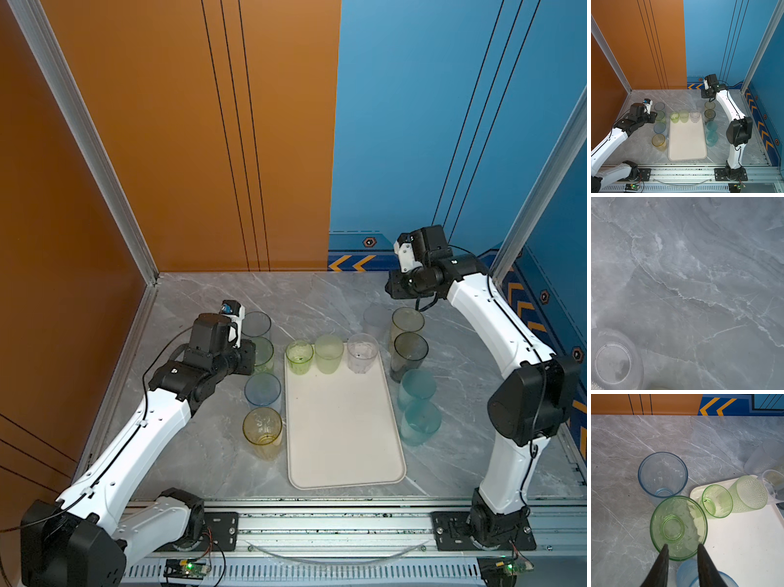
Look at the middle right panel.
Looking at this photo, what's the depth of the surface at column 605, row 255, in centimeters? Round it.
32 cm
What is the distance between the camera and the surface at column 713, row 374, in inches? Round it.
13 in
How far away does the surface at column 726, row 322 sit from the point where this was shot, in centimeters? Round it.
34 cm
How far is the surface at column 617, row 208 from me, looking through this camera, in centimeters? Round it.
34 cm
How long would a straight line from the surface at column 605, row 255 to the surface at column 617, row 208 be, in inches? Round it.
3 in
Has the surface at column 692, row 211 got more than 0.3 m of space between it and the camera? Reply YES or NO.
YES
